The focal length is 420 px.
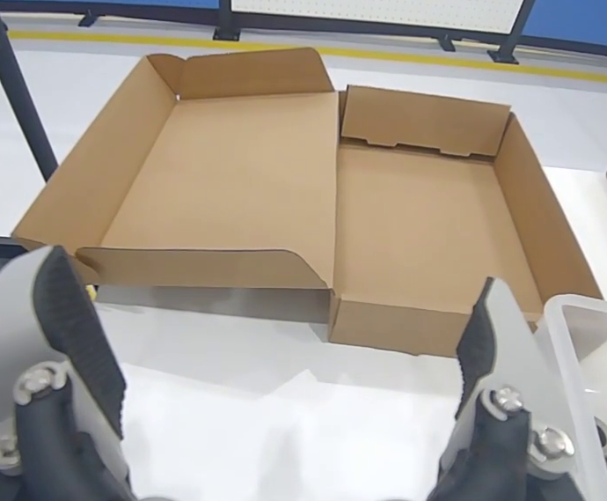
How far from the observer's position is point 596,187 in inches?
22.24

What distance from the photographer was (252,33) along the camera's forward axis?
7.066 ft

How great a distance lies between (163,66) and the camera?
1.637ft

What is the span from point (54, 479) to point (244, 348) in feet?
0.953

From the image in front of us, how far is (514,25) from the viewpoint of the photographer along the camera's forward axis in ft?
7.100

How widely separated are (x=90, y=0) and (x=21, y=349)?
2371 millimetres

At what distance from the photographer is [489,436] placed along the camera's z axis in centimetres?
7.9

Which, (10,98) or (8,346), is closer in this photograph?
(8,346)

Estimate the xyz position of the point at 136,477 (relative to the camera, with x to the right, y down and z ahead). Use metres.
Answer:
(-0.115, 0.158, 0.274)

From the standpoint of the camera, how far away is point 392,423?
1.065 ft

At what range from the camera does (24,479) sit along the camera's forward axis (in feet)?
0.222

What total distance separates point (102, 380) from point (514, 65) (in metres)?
2.633

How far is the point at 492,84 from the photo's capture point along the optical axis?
2.099 m

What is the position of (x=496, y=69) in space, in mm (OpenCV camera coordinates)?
(965, -908, 2208)

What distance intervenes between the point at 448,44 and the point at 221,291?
2364mm

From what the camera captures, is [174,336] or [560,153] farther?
[560,153]

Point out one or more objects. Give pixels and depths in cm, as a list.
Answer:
- bin (581, 322): 31.5 cm

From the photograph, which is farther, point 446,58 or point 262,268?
point 446,58
